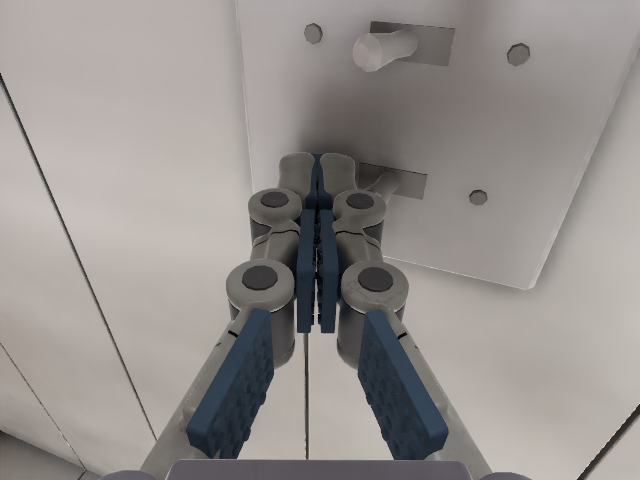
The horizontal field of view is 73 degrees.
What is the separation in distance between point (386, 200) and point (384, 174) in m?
0.014

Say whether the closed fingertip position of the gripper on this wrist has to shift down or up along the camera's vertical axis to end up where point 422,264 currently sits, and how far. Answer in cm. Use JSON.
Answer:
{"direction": "down", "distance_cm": 2.0}

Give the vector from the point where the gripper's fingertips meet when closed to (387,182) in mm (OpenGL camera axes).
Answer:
(24, 9, -8)

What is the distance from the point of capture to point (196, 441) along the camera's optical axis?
70mm

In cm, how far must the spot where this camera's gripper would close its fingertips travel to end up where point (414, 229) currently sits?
4.4

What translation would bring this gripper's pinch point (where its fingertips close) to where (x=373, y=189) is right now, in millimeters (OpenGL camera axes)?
(18, 6, -1)

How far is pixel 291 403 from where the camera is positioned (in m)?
0.282

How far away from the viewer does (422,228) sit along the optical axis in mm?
162

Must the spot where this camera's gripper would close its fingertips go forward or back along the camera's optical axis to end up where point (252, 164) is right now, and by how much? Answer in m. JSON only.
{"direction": "forward", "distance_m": 0.033}

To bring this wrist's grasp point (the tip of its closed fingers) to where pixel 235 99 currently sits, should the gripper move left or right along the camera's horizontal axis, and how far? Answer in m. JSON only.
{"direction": "left", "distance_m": 0.031}

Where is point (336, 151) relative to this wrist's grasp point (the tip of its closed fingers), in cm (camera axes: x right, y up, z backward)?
(0.7, 2.1, -1.6)

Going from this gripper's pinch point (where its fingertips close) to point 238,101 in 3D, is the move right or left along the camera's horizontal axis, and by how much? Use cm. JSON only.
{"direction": "left", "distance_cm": 3.0}

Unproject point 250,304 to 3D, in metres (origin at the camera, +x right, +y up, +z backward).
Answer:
(-0.014, -0.013, -0.089)

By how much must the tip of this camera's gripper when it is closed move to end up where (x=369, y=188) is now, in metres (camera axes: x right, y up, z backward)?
(0.017, 0.006, -0.002)

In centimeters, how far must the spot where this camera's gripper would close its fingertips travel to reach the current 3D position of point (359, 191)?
2.0

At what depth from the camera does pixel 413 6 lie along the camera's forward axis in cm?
12.1

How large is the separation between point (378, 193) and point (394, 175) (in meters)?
0.016

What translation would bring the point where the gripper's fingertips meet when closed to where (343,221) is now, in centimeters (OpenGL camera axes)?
(0.7, -0.6, 2.6)

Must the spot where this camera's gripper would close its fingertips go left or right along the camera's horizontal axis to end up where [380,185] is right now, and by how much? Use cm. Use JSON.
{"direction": "right", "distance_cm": 2.1}
